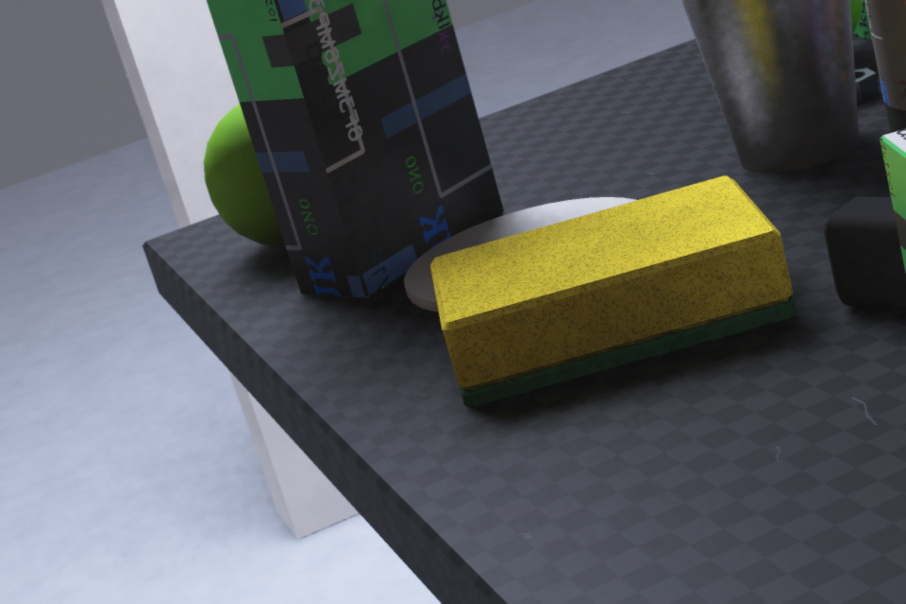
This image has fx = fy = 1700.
In this image, the depth of the sponge at x=610, y=290 is roughly 53cm.
distance from pixel x=472, y=180 to the sponge at x=610, y=290 is roughly 19cm
The distance from the camera to pixel x=892, y=586 is 39cm.
The z-distance from the camera to pixel x=230, y=46 is 66cm.
Between pixel x=472, y=180 and pixel x=903, y=178, the lens is nearest to pixel x=903, y=178.
Between pixel x=457, y=261 and pixel x=722, y=122, the one lying at greater depth is pixel x=722, y=122.
The camera's distance to pixel x=463, y=29 comes out to 522cm.
The vector from pixel x=722, y=122 to pixel x=457, y=261 has a length of 23cm.
